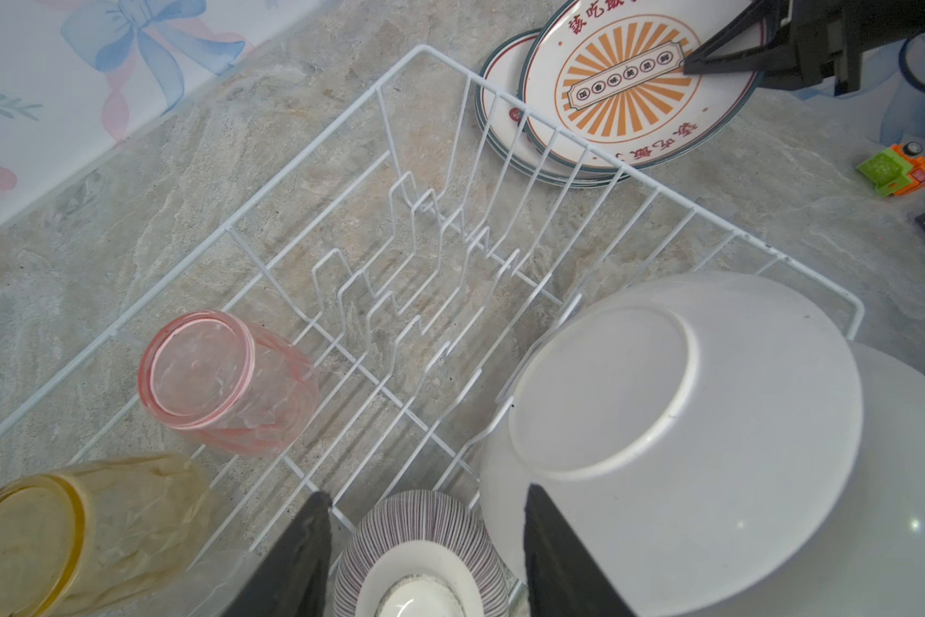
Measuring x from the photo's centre, increasing to the left, is the pink tumbler's horizontal error positive or negative? Answer: Positive
If this photo were rotated 180 degrees, would the pink tumbler end up right of centre? Answer: Yes
